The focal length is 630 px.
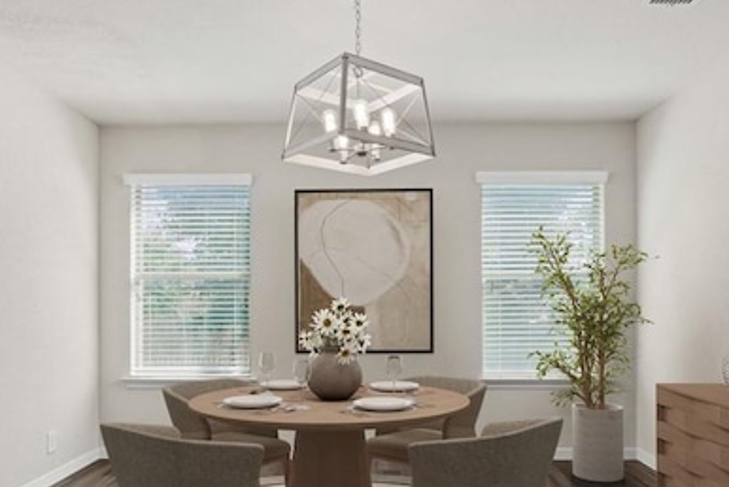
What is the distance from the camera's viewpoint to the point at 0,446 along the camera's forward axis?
3.67 metres

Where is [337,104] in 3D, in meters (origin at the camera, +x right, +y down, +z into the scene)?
(-0.11, -0.56, 2.63)

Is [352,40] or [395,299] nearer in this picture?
[352,40]

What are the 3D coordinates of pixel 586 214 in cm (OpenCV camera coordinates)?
(181, -22, 518)

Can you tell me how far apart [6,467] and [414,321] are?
9.90 ft

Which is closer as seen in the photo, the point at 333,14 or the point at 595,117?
the point at 333,14

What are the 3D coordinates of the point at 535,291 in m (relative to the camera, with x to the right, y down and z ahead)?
(1.40, 0.41, 5.14)

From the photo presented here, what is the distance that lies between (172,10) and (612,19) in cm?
226

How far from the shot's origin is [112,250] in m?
5.17

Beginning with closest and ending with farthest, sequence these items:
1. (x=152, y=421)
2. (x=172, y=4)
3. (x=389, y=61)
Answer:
(x=172, y=4)
(x=389, y=61)
(x=152, y=421)

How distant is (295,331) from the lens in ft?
16.6

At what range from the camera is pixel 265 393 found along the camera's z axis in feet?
9.44

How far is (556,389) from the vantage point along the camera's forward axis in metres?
5.00

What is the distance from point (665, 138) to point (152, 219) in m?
4.05

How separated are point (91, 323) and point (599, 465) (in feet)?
13.2

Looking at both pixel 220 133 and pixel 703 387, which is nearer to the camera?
pixel 703 387

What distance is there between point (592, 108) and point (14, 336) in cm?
435

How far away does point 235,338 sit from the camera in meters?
5.13

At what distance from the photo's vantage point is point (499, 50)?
377 cm

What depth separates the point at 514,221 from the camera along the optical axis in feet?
17.0

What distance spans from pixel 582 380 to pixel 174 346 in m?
3.23

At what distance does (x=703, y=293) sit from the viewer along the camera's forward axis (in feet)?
13.4

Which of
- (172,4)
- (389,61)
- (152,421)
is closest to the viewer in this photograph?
(172,4)
